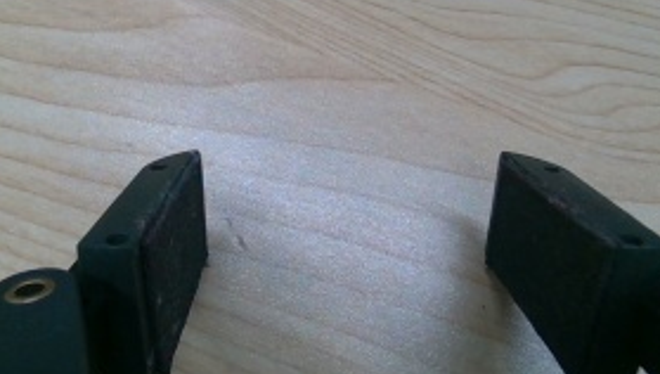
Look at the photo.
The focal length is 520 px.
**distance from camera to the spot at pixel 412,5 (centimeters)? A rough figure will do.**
15 cm

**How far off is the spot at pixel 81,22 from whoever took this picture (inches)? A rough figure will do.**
5 in

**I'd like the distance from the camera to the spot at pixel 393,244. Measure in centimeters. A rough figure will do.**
12 cm

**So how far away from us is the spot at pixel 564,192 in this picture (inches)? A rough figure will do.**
3 in

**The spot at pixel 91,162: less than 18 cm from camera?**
yes

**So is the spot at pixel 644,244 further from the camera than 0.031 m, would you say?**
yes

